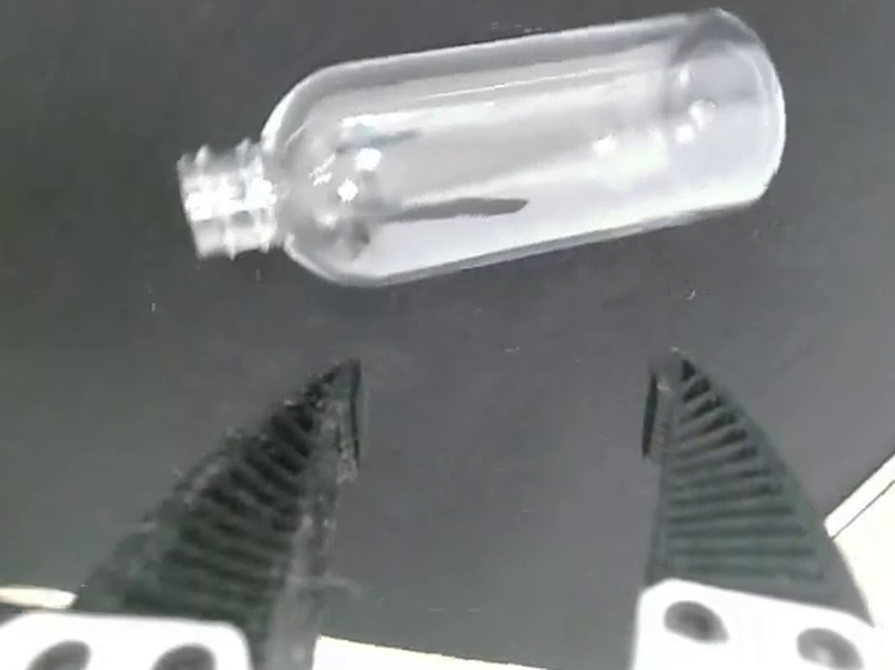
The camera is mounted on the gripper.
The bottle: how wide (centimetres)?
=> The bottle is approximately 5 cm in width.
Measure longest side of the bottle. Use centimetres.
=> The estimate for the length of the bottle is 14 cm.
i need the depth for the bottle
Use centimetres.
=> The bottle appears at a camera distance of 16 cm.
